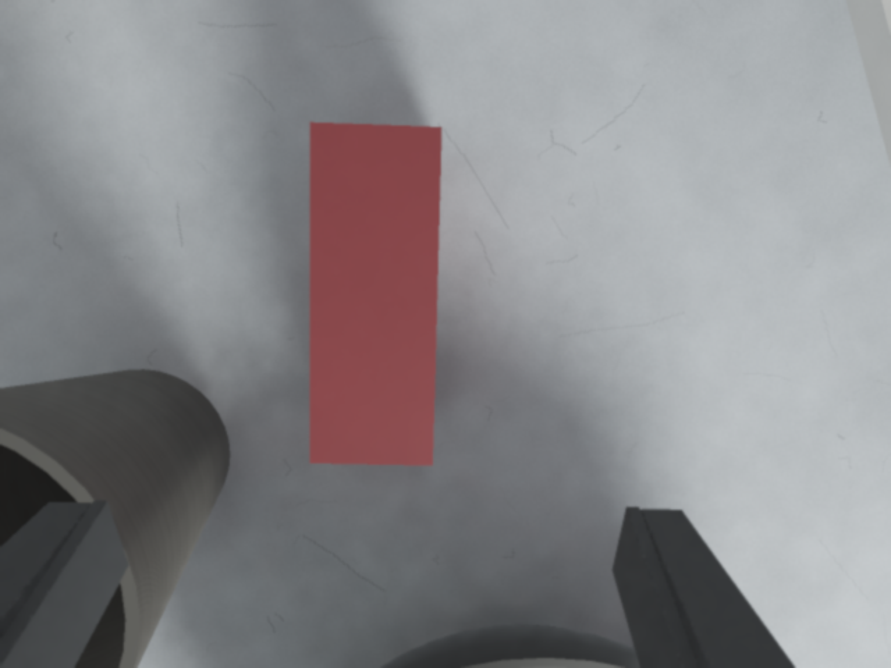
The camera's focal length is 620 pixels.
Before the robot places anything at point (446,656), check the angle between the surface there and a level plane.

77°.

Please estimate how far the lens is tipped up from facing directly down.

8°.

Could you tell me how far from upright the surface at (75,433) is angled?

7°.

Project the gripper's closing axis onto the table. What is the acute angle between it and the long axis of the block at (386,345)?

89°.

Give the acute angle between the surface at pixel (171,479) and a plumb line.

7°.

